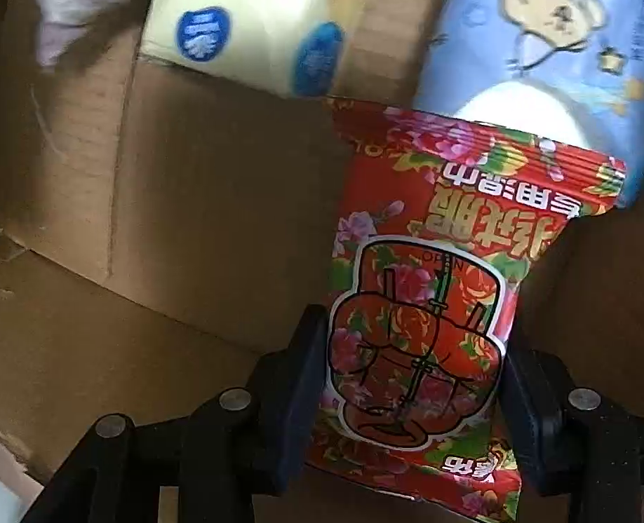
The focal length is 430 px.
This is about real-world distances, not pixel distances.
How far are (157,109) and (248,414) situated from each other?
13.6cm

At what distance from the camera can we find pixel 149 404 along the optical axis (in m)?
0.158

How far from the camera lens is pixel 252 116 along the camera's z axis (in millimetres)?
155

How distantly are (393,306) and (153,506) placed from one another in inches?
2.67

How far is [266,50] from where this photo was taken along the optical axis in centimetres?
10.4

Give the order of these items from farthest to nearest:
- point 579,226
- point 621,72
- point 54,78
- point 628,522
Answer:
point 54,78
point 579,226
point 621,72
point 628,522

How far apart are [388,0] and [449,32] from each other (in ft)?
0.133

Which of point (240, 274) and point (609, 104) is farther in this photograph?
point (240, 274)

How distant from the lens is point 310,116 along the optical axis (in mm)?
150

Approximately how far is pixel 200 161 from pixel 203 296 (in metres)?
0.060

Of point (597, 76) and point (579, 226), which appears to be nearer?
point (597, 76)

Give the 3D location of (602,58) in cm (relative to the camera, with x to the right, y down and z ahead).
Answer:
(7.4, -5.4, 8.8)

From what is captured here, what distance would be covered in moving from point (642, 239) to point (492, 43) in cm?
7.2

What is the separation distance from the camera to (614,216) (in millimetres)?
115

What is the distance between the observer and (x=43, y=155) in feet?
0.618

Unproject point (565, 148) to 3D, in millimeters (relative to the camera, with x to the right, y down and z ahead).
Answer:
(50, -23, 76)

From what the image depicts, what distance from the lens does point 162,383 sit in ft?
0.555

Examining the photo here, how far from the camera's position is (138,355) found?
0.179 metres

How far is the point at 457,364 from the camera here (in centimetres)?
9.4

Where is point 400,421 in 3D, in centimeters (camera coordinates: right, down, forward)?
(1.8, 4.1, 10.2)

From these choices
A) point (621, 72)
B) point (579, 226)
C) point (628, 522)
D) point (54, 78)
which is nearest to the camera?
point (628, 522)

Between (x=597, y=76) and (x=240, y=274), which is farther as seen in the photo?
(x=240, y=274)

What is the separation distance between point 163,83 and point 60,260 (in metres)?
0.121
